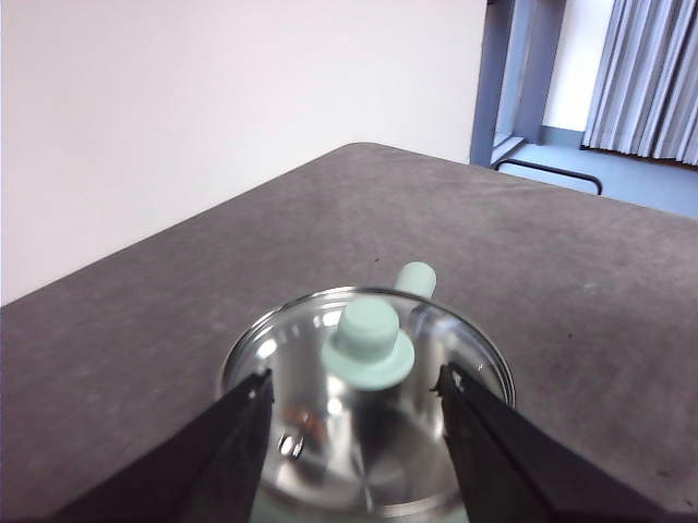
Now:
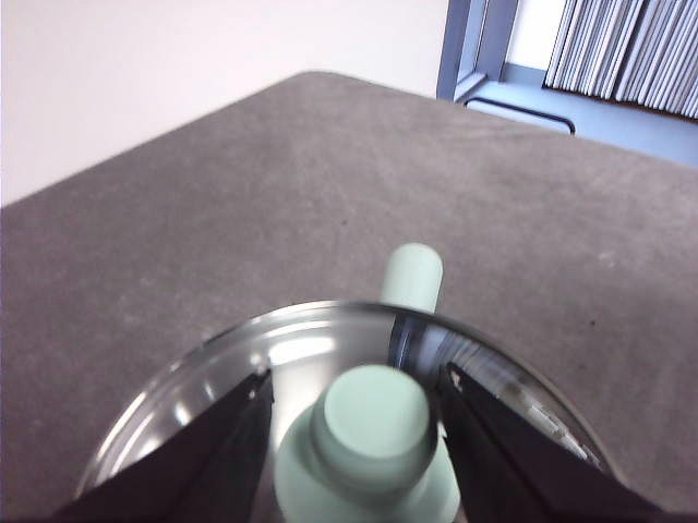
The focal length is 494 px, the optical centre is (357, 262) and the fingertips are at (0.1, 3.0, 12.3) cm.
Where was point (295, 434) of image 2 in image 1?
[331, 335]
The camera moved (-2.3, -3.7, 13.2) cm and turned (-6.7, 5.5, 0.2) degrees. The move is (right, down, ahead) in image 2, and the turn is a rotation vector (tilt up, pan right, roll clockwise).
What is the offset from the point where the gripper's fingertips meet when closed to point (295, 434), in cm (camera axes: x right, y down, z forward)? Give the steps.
In image 1: (331, 335)
Lens distortion: small
Corrected for the turn = (331, 335) rotated by (6.7, -5.5, -0.2) degrees = (284, 277)
Shift in y = 277 - 434 = -157 px
Pixels from centre = 277 - 262 = 15 px
Depth = (focal length * move down - pixels from centre * move ahead) / shift = (494 * (-3.7) - 15 * 13.2) / (-157) = (-1827.8 - 198) / (-157) = -2025.8 / (-157) = 12.9 cm
Right of the camera = (x - centre x) * depth / focal length = (295 - 357) * 12.9 / 494 = -1.6 cm
Down from the camera = (y - centre y) * depth / focal length = (434 - 262) * 12.9 / 494 = 4.5 cm
Offset = (right, down, depth) - fingertips = (-1.6, 4.5, 12.9) - (0.1, 3.0, 12.3) = (-1.7, 1.5, 0.6) cm
Between the fingers? maybe
